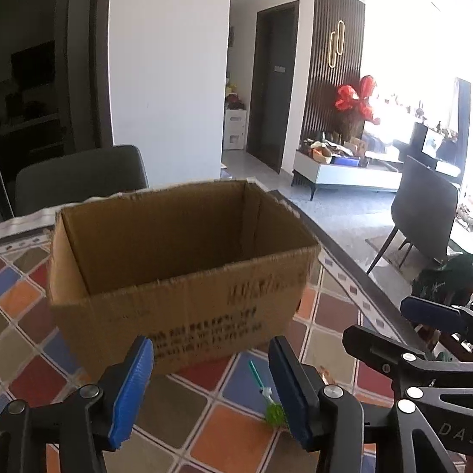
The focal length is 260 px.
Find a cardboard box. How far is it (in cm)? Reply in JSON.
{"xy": [184, 245], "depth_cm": 34.3}
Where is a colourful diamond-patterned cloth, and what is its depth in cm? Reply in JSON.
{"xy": [203, 468], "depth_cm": 20.2}
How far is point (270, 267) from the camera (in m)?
0.205
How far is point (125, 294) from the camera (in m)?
0.169
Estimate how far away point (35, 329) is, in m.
0.307
